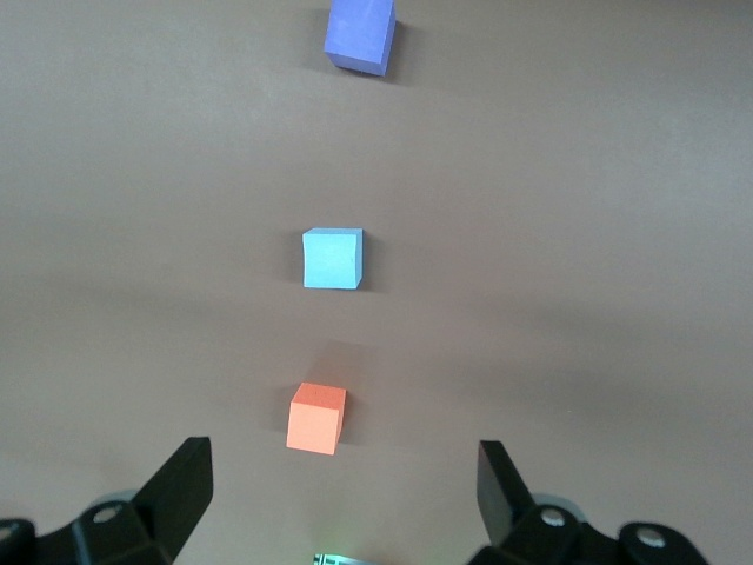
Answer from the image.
- Not the length, the width: how wide is the orange block @ column 318, row 405?
- 6.5 cm
